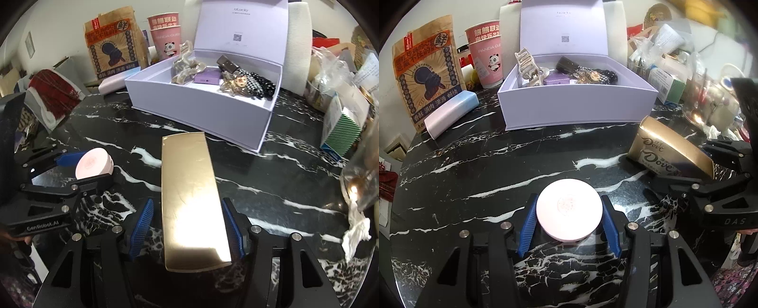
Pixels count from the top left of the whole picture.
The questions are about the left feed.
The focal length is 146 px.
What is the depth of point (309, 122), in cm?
18.6
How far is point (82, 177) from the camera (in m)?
0.137
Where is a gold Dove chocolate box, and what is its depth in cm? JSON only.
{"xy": [191, 196], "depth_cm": 10.2}
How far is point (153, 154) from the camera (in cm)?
17.4
